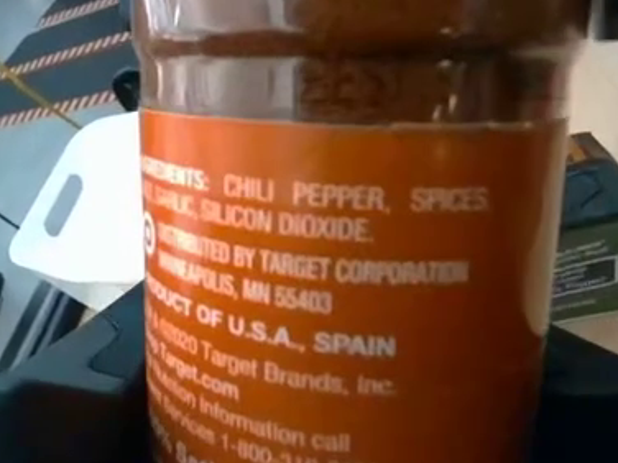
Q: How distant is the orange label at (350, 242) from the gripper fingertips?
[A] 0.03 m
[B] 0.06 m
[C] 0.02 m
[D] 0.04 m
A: B
